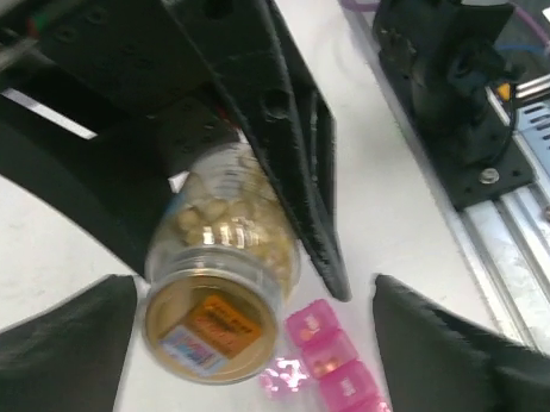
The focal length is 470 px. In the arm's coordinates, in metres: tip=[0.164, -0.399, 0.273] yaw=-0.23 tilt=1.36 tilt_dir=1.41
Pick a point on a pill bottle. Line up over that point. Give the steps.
Pill bottle: pixel (223, 258)
Where the gripper would land: (251, 287)
Offset right in the picture ≈ 0.002 m
Offset up in the picture ≈ -0.003 m
Picture right, in the arm's axes = (cos(yaw), sin(yaw)) = (cos(-0.23), sin(-0.23)) = (0.974, -0.228)
Picture up, in the arm's axes = (-sin(yaw), cos(yaw)) = (0.228, 0.974)
Move = offset right × picture right + offset up × picture up = 0.002 × (0.974, -0.228) + (-0.003) × (0.228, 0.974) = (0.001, -0.003) m
New position = tip + move = (0.164, -0.399) + (0.001, -0.003) = (0.165, -0.402) m
Distance to move = √(0.001² + (-0.003)²) = 0.003 m
Lined up already (within 0.02 m)? 0.003 < 0.02, so yes
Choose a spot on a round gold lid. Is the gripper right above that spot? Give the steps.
Round gold lid: pixel (210, 330)
Where the gripper would land: (251, 287)
Offset right in the picture ≈ -0.005 m
Offset up in the picture ≈ -0.020 m
Picture right, in the arm's axes = (cos(yaw), sin(yaw)) = (cos(-0.23), sin(-0.23)) = (0.974, -0.228)
Picture up, in the arm's axes = (-sin(yaw), cos(yaw)) = (0.228, 0.974)
Move = offset right × picture right + offset up × picture up = -0.005 × (0.974, -0.228) + (-0.020) × (0.228, 0.974) = (-0.009, -0.018) m
New position = tip + move = (0.164, -0.399) + (-0.009, -0.018) = (0.155, -0.417) m
Distance to move = √((-0.009)² + (-0.018)²) = 0.02012 m
Lined up (within 0.02 m)? 0.02012 ≥ 0.02, so no
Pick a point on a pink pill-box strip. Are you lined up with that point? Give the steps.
Pink pill-box strip: pixel (352, 399)
Where the gripper would land: (251, 287)
Offset right in the picture ≈ -0.006 m (measured in the arm's xy plane; from this camera angle, the point appears right of the landing spot)
Offset up in the picture ≈ -0.006 m
Picture right, in the arm's axes = (cos(yaw), sin(yaw)) = (cos(-0.23), sin(-0.23)) = (0.974, -0.228)
Picture up, in the arm's axes = (-sin(yaw), cos(yaw)) = (0.228, 0.974)
Move = offset right × picture right + offset up × picture up = -0.006 × (0.974, -0.228) + (-0.006) × (0.228, 0.974) = (-0.007, -0.004) m
New position = tip + move = (0.164, -0.399) + (-0.007, -0.004) = (0.157, -0.403) m
Distance to move = √((-0.007)² + (-0.004)²) = 0.008 m
Lined up (within 0.02 m)? 0.008 < 0.02, so yes
